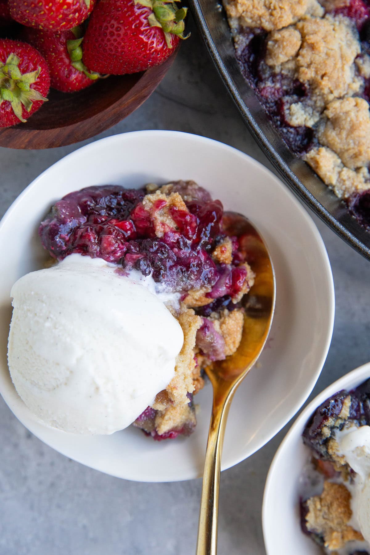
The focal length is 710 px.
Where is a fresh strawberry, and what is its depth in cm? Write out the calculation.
Position in the image: (62, 58)
Edges: (29, 27), (85, 88)
Apparent size = √((85 - 29)² + (88 - 27)²) = 83 px
Real size ≈ 3.4 cm
Distance = focal length · real size / apparent size = 710 · 3.4 / 83 = 29.1 cm
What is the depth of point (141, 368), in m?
0.270
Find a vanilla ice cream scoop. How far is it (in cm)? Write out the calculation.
Position in the image: (89, 346)
Edges: (41, 271), (136, 417)
Apparent size = √((136 - 41)² + (417 - 271)²) = 174 px
Real size ≈ 6.6 cm
Distance = focal length · real size / apparent size = 710 · 6.6 / 174 = 26.9 cm
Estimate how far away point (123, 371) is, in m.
0.266
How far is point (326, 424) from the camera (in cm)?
30.9
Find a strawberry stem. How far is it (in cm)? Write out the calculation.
Position in the image: (78, 55)
Edges: (72, 29), (92, 80)
Apparent size = √((92 - 72)² + (80 - 29)²) = 55 px
Real size ≈ 2.2 cm
Distance = focal length · real size / apparent size = 710 · 2.2 / 55 = 28.4 cm
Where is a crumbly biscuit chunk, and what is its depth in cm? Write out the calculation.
Position in the image: (185, 358)
Edges: (179, 402), (191, 310)
Apparent size = √((191 - 179)² + (402 - 310)²) = 93 px
Real size ≈ 3.8 cm
Distance = focal length · real size / apparent size = 710 · 3.8 / 93 = 29.0 cm
